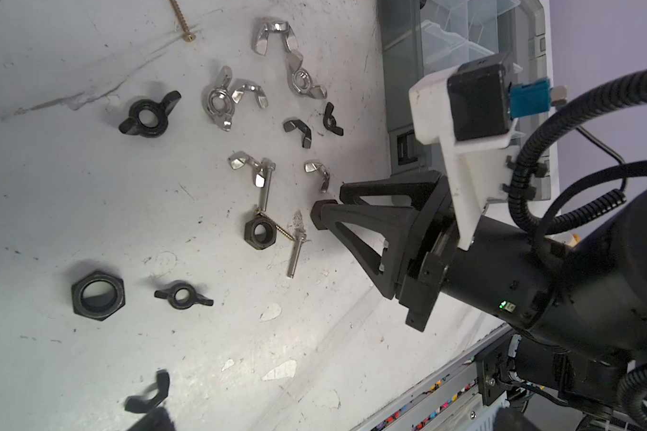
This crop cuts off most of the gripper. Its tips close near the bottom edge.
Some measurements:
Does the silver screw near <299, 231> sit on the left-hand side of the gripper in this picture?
Yes.
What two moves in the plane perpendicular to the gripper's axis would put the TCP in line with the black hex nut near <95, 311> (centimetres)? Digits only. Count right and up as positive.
(-13.1, -2.3)
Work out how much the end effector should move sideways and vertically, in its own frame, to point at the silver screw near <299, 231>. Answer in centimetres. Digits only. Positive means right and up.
(-2.9, -2.3)
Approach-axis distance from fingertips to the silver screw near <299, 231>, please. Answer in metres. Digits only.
0.182
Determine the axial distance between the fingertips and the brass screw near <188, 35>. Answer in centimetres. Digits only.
18.7
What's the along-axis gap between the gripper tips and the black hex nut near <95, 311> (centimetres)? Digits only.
8.3
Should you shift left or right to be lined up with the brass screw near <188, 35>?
left
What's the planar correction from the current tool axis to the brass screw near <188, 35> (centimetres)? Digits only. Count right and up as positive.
(-9.5, 10.7)
